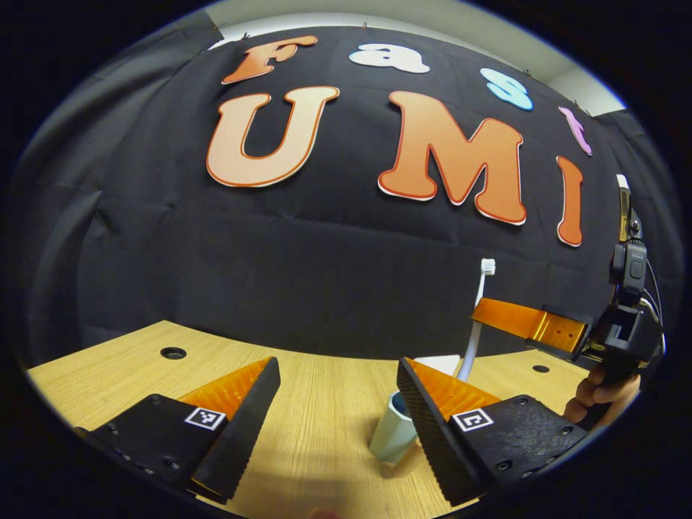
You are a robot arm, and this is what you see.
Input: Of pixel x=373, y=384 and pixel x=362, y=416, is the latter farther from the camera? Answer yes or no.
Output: No.
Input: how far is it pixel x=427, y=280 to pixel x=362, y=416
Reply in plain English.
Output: roughly 32.7 centimetres
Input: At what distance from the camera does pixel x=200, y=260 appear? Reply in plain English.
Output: The depth is 44.4 centimetres.
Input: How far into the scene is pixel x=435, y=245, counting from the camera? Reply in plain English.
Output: About 45.9 centimetres from the camera.
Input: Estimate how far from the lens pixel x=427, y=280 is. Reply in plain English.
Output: Roughly 46.6 centimetres.
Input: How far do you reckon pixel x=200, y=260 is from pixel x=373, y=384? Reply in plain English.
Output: The distance is about 47.6 centimetres.
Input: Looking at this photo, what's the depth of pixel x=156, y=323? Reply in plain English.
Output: About 43.7 centimetres.
